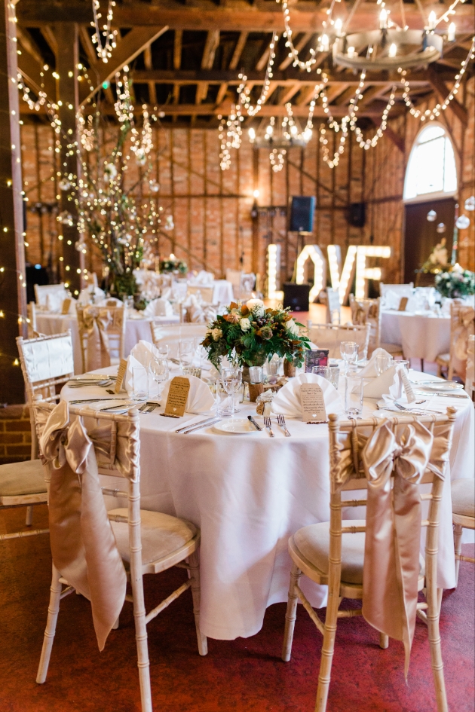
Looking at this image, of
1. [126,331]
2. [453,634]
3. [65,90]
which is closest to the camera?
[453,634]

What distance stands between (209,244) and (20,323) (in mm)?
12042

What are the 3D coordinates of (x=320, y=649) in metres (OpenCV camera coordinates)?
(0.32, 1.13, 2.36)

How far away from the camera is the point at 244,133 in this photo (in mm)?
15281

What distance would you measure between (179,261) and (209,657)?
8372mm

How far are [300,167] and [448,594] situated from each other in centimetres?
1421

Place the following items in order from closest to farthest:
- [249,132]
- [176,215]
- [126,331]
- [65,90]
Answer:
1. [126,331]
2. [65,90]
3. [249,132]
4. [176,215]

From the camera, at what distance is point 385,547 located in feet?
6.08

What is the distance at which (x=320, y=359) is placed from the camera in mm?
2883

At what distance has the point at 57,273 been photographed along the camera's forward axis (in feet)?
49.9

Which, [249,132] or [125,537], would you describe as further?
[249,132]

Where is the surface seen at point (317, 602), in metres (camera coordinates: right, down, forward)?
(0.31, 0.95, 2.37)

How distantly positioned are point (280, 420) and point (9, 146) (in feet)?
9.29

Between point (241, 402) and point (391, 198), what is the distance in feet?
41.1

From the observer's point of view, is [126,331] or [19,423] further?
[126,331]

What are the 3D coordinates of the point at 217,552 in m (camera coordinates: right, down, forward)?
(-0.07, 0.71, 2.22)

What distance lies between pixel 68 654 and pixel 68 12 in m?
7.49

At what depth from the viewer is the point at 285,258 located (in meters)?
16.1

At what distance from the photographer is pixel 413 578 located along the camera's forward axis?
1.91m

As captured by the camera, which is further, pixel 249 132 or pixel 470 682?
pixel 249 132

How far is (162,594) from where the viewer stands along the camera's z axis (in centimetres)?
270

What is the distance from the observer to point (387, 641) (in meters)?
2.38

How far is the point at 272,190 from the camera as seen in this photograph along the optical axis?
15719 mm
